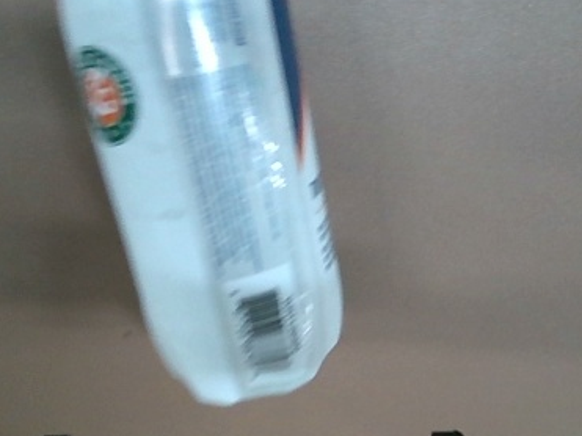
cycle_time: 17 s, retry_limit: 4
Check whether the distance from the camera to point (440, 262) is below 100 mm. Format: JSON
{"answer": false}

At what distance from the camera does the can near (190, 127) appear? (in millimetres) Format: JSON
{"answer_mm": 171}

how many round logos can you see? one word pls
One

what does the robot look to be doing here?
It looks like it's approaching or handling a container over a plain brownish surface, though the photo doesn't show a clear grasp.

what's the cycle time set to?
The cycle time is 17 s.

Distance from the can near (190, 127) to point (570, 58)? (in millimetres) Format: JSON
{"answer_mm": 166}

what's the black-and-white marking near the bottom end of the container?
It's a barcode printed on a white patch.

